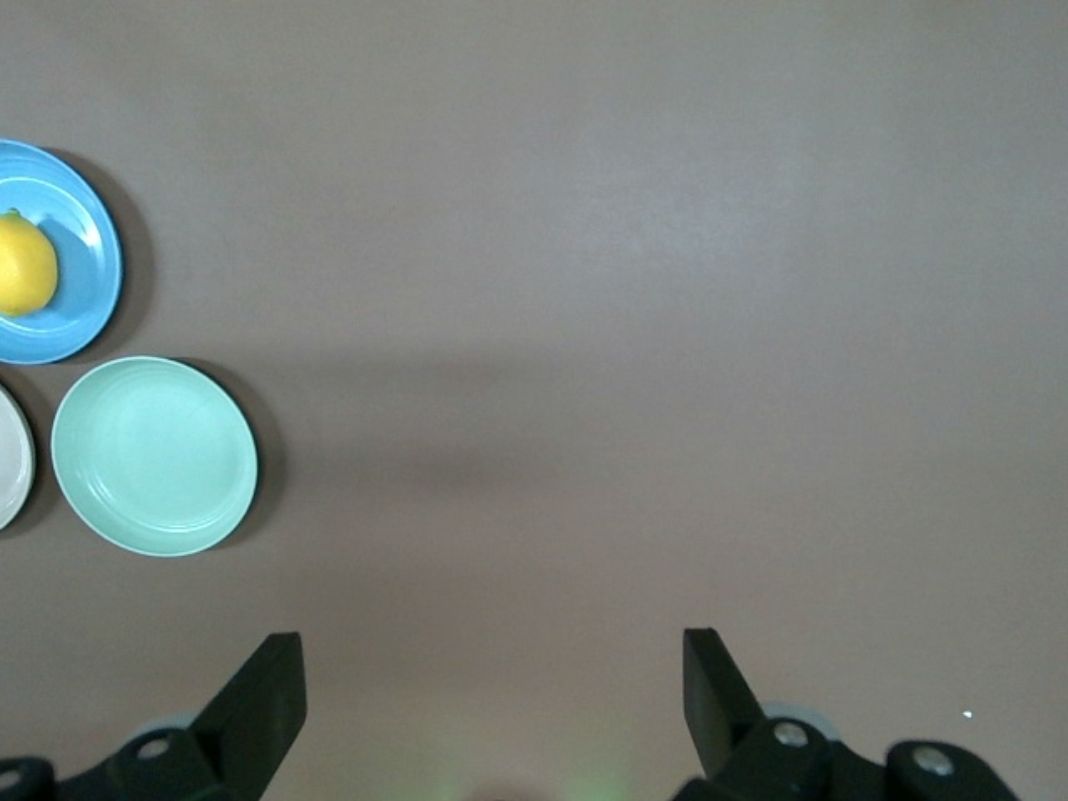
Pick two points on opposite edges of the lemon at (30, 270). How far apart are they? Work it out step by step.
Actual size ≈ 7.8 cm
Edge pixels: (30, 222), (30, 312)
Size in pixels = 312 - 222 = 90 px
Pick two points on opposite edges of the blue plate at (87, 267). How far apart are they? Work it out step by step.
Actual size ≈ 18.0 cm
Edge pixels: (61, 159), (61, 359)
Size in pixels = 359 - 159 = 200 px
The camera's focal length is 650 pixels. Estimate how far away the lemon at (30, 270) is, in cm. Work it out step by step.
Depth = focal length · actual size / size in pixels = 650 · 7.8 / 90 = 56.3 cm
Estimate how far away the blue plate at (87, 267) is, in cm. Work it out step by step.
Depth = focal length · actual size / size in pixels = 650 · 18.0 / 200 = 58.5 cm
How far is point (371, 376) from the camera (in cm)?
61.2
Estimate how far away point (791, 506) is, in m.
0.622
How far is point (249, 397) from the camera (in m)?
0.621
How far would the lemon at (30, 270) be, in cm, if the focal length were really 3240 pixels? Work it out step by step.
Depth = focal length · actual size / size in pixels = 3240 · 7.8 / 90 = 280.8 cm
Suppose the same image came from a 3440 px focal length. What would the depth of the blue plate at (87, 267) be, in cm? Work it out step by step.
Depth = focal length · actual size / size in pixels = 3440 · 18.0 / 200 = 309.6 cm
